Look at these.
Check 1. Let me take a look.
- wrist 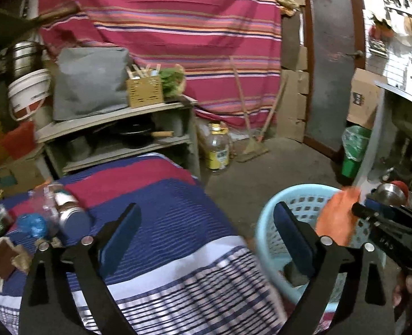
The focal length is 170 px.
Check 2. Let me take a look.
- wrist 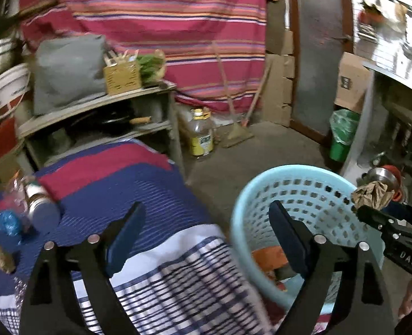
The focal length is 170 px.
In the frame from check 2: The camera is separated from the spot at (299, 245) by 2.7 inches.
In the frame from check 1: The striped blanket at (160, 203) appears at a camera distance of 11.5 inches.
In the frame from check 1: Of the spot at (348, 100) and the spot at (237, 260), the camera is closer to the spot at (237, 260).
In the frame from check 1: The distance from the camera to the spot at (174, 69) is 33.3 inches.
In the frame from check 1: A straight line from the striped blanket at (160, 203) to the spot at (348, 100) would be 58.0 inches long.
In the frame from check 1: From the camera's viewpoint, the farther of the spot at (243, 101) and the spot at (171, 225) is the spot at (243, 101).
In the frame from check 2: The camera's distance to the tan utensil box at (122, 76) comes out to 23.5 inches.
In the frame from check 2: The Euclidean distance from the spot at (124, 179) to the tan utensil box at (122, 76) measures 21.7 inches.
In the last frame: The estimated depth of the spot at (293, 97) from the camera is 53.2 inches.
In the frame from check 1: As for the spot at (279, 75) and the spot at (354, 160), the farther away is the spot at (279, 75).
